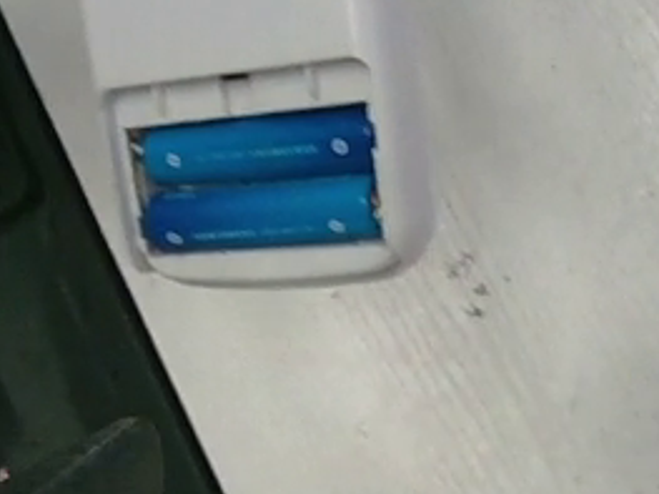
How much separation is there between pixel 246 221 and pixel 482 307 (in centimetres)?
18.3

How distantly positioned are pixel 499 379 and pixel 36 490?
0.227m

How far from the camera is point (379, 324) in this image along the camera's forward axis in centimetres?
34.1

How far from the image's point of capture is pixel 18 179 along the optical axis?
0.396 metres

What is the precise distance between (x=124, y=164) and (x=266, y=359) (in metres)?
0.197

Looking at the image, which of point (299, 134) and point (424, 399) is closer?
point (299, 134)

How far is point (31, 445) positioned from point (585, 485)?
21.3 centimetres

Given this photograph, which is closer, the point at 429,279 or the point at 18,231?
the point at 429,279

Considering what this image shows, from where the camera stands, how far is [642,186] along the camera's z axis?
31.1 cm

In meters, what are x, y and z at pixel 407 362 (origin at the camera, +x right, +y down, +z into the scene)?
(0.027, 0.040, 0.336)

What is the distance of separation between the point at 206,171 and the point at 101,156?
24.1 centimetres

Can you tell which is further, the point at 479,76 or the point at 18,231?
the point at 18,231

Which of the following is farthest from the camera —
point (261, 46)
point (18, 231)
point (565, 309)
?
point (18, 231)

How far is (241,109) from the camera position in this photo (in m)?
0.155

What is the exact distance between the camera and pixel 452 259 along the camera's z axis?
33.3 cm

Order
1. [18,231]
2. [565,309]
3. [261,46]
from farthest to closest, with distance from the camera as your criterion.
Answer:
1. [18,231]
2. [565,309]
3. [261,46]

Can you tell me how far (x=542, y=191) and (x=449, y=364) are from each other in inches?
2.58

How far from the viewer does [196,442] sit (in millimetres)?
369

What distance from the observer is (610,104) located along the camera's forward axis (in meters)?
0.317

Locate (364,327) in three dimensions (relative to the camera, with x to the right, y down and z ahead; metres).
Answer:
(0.013, 0.028, 0.343)

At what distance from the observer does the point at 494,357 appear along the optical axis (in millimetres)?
325

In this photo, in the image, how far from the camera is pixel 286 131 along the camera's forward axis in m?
0.153

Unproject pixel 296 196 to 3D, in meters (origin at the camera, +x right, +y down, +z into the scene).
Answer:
(-0.005, -0.007, 0.154)
